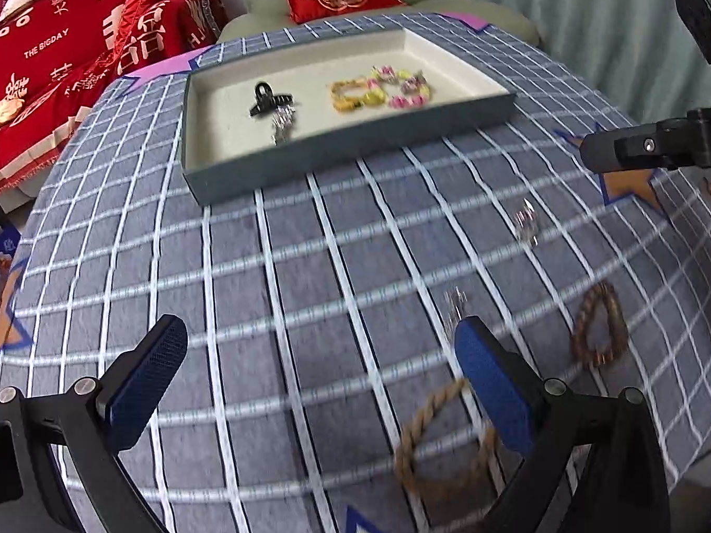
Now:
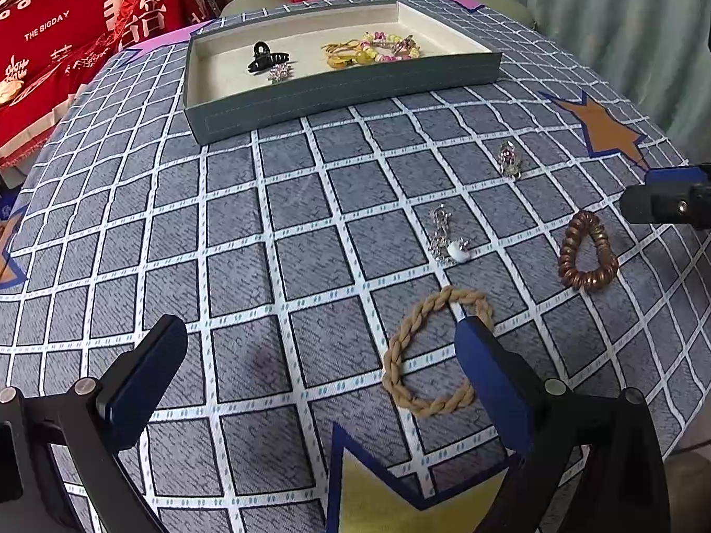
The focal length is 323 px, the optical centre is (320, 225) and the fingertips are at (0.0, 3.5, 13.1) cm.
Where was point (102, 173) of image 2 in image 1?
[102, 231]
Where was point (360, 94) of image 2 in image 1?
[369, 144]
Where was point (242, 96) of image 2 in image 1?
[244, 158]
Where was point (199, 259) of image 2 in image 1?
[209, 345]
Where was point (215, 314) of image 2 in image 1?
[229, 402]
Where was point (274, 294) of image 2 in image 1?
[287, 384]
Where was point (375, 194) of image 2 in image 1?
[388, 271]
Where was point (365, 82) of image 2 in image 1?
[374, 133]
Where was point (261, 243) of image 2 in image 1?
[272, 331]
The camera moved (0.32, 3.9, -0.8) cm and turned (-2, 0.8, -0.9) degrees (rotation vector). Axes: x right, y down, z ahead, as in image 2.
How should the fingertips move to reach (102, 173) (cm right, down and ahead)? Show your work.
Match in image 1: (102, 231)
Lens distortion: too large to triangulate
Depth ~ 22.7 cm
Right of the camera ~ -18.5 cm
Down from the camera ~ -4.4 cm
From the fingertips = (right, down, depth) - fingertips = (-18.5, -4.4, 22.7) - (0.0, 3.5, 13.1) = (-18.5, -7.9, 9.6) cm
Is that point where the fingertips would close? no
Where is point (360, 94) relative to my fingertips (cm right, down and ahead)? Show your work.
Match in image 1: (369, 144)
Lens distortion: too large to triangulate
Depth ~ 24.0 cm
Right of the camera ~ 3.2 cm
Down from the camera ~ -10.4 cm
From the fingertips = (right, down, depth) - fingertips = (3.2, -10.4, 24.0) - (0.0, 3.5, 13.1) = (3.2, -13.9, 10.9) cm
Is that point where the fingertips would close? no
